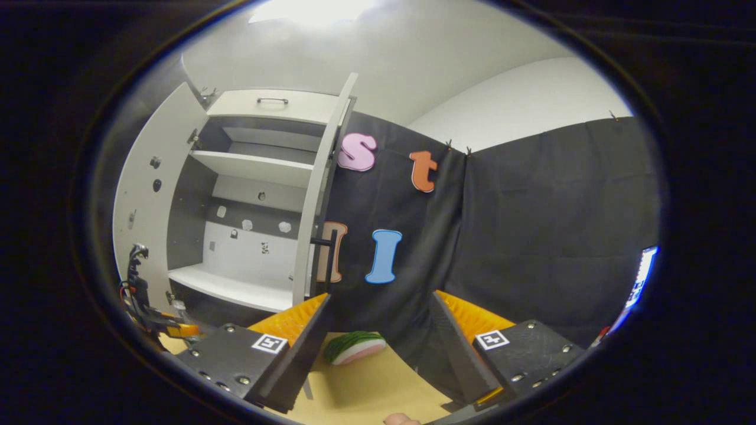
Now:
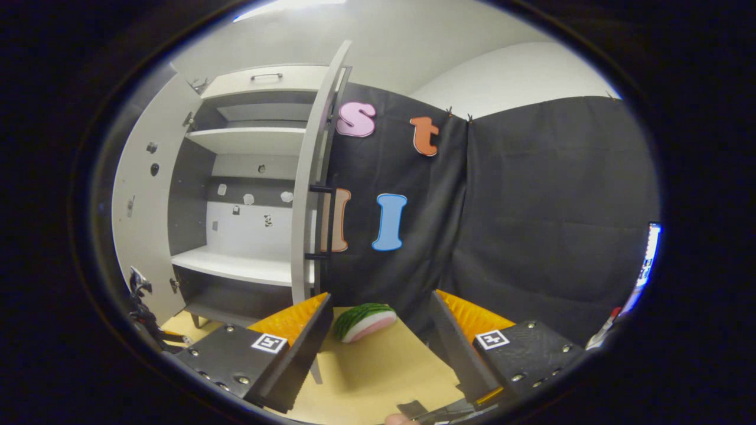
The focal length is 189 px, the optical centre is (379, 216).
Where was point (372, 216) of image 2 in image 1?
[367, 250]
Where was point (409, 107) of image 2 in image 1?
[410, 141]
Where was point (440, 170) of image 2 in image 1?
[436, 207]
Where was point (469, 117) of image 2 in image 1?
[468, 150]
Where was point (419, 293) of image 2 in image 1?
[409, 323]
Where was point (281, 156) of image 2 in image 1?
[281, 185]
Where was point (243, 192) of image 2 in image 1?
[242, 217]
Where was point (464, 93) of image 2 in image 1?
[465, 124]
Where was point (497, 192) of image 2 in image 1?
[491, 228]
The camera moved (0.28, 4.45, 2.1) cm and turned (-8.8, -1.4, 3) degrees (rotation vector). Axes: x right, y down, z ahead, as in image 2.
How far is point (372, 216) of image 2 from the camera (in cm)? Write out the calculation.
Match in image 1: (367, 250)
Lens distortion: small
Corrected for the turn = (367, 250) rotated by (8.8, 1.4, -3) degrees = (373, 221)
Shift in y = 221 - 216 = 5 px, too small to triangulate
Depth by eye ≈ 88.7 cm
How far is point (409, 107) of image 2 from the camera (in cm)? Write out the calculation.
Match in image 1: (410, 141)
Lens distortion: too large to triangulate
Depth by eye ≈ 91.6 cm
